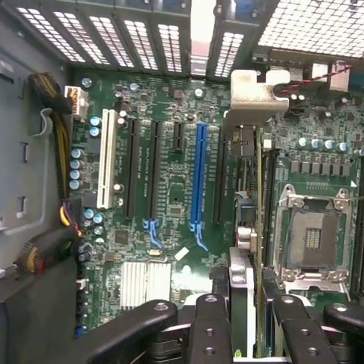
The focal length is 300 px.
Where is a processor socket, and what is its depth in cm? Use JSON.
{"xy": [315, 236], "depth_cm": 29.2}
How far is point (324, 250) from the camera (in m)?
0.293
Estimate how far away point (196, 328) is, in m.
0.085
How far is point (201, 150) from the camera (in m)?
0.269
